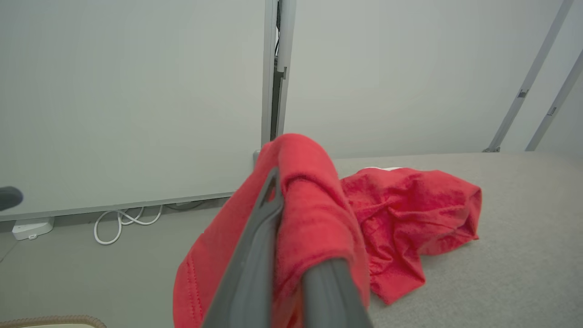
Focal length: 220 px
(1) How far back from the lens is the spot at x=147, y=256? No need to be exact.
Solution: 63 centimetres
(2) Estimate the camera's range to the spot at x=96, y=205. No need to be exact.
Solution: 66 centimetres
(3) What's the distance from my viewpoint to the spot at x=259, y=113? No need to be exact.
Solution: 67 centimetres
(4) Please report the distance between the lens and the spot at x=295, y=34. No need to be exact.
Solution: 59 centimetres
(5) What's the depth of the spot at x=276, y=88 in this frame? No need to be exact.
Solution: 65 centimetres
